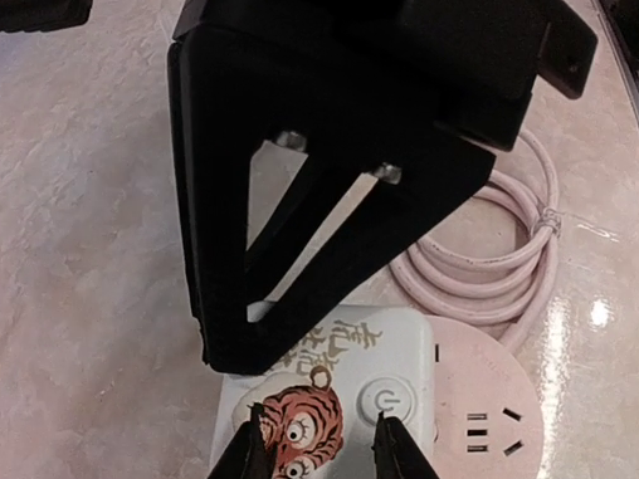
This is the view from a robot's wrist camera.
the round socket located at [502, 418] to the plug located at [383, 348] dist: 3.0 inches
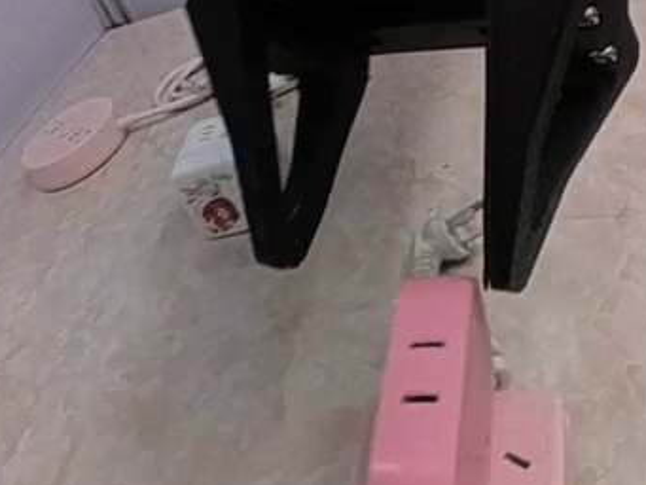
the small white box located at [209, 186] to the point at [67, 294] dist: 5.6 inches
